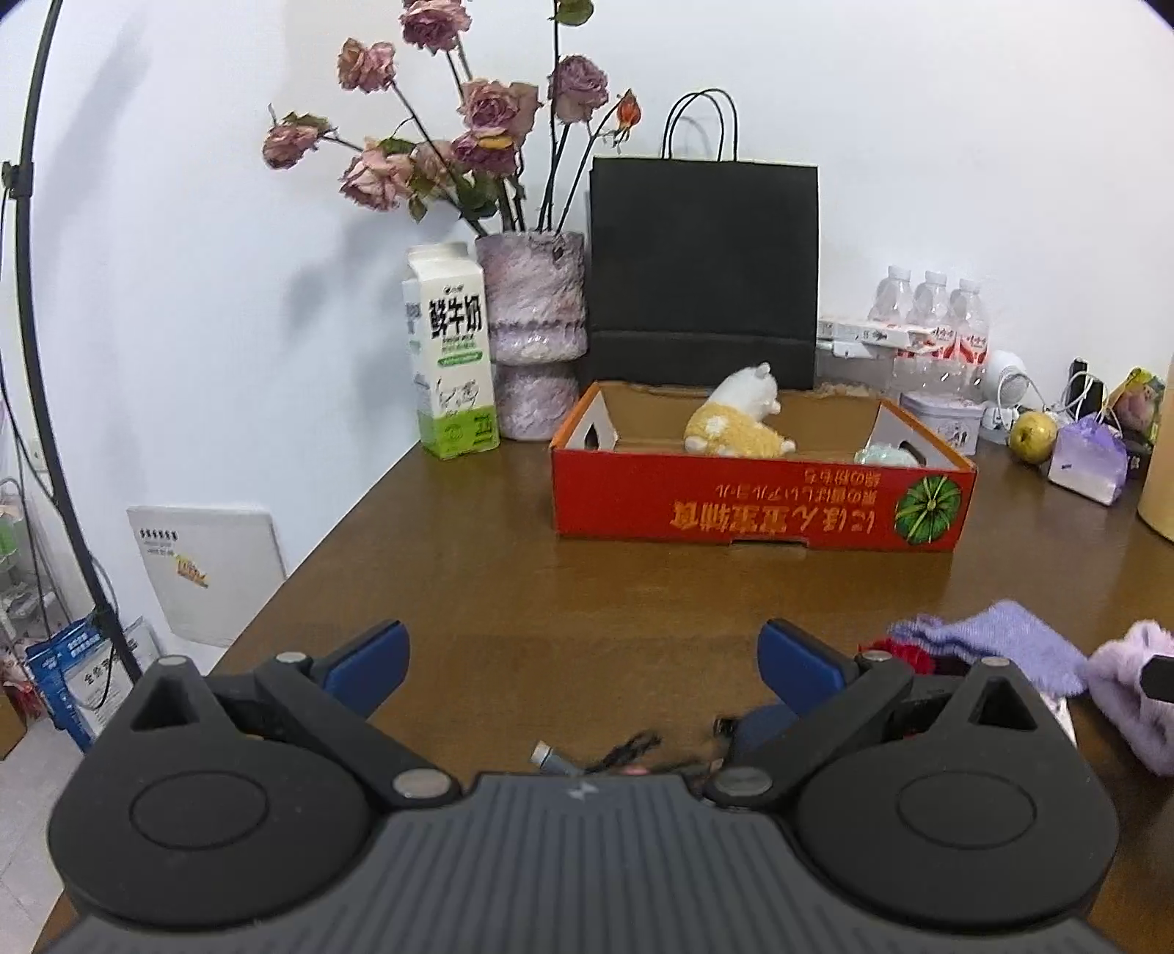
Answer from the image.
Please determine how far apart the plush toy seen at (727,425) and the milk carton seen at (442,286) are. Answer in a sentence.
That's roughly 0.318 m.
